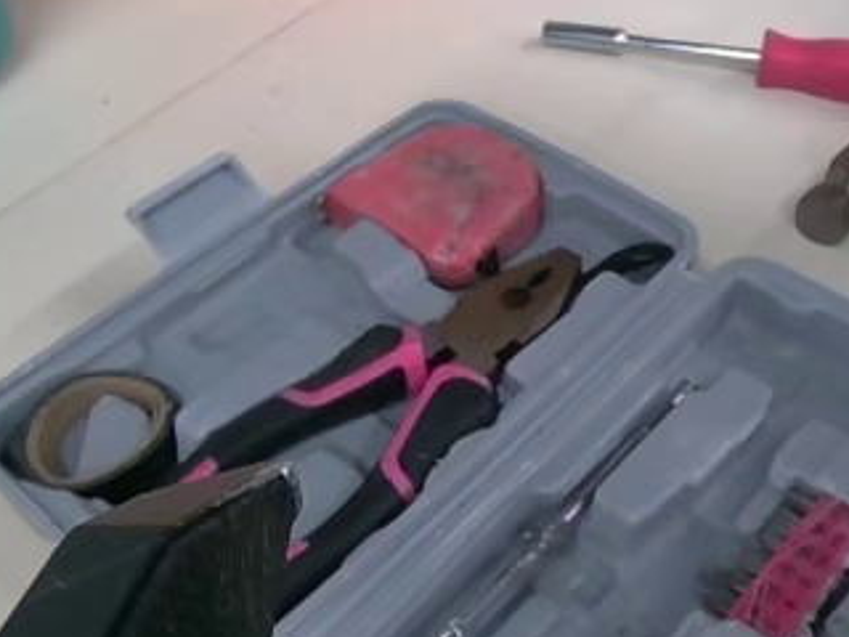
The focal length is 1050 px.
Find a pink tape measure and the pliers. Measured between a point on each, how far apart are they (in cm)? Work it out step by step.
Pink tape measure: at (431, 203), depth ~ 33.5 cm
Pliers: at (415, 378), depth ~ 29.8 cm
Gap across the image ~ 5.7 cm
Depth gap = 33.5 - 29.8 = 3.7 cm
Distance = sqrt(gap across the image**2 + depth gap**2) = sqrt(5.7**2 + 3.7**2) = 6.8 cm
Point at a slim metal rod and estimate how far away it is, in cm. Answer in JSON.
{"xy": [585, 497], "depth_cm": 27.6}
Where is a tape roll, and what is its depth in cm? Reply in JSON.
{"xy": [96, 428], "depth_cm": 29.0}
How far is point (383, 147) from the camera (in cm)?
35.5
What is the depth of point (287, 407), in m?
0.288
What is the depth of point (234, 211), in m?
0.328
